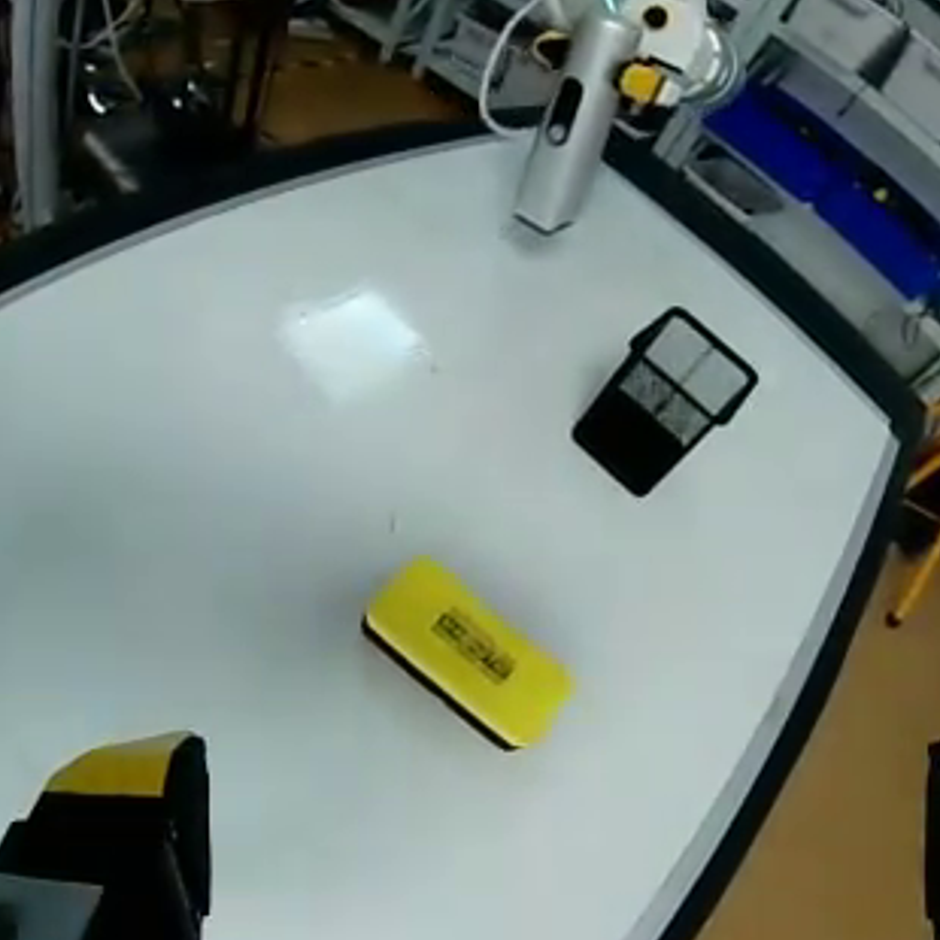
camera-to-yellow eraser distance: 0.31 m
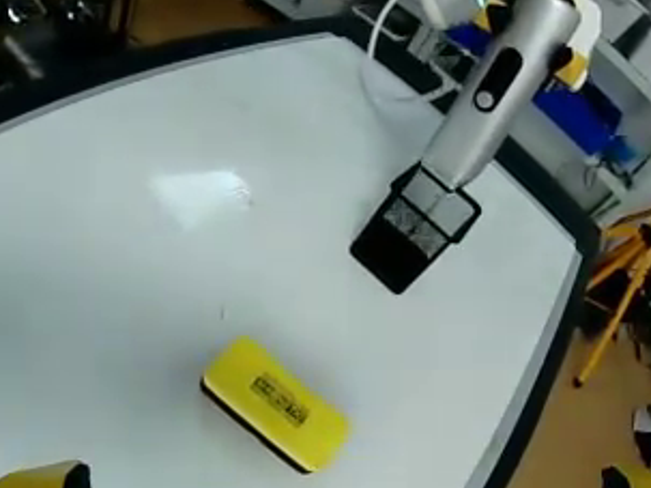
camera-to-yellow eraser at (x=252, y=385) distance: 0.31 m
